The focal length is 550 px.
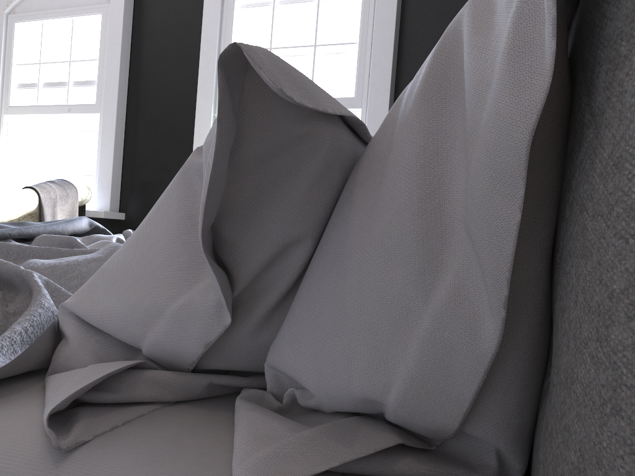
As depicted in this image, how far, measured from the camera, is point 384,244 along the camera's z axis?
514mm

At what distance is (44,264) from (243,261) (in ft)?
2.41

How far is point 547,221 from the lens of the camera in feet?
1.46

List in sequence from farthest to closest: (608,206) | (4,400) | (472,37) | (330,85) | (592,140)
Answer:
(330,85), (4,400), (472,37), (592,140), (608,206)

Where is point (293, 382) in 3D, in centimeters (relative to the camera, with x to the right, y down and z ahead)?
(-3, 16, 64)

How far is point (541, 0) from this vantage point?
374mm

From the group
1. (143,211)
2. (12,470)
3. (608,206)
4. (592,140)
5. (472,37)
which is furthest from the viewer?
(143,211)

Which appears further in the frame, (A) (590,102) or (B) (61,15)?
(B) (61,15)

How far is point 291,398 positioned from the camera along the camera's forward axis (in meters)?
0.63

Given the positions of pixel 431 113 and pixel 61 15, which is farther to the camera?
pixel 61 15

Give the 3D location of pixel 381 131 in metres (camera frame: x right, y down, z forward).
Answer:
(0.07, -0.13, 0.61)

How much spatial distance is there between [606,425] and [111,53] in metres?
5.98

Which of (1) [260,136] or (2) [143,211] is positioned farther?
(2) [143,211]

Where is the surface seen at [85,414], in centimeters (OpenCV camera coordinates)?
(-24, 17, 58)

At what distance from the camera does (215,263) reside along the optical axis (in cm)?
59

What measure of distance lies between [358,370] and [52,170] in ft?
20.2

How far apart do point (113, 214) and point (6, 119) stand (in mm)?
1942

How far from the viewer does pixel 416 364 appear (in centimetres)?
49

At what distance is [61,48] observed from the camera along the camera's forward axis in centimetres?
580

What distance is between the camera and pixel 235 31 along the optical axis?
5.02 metres

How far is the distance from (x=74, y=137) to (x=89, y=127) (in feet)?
0.75

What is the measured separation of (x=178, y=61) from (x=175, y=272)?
204 inches

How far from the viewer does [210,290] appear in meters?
0.64
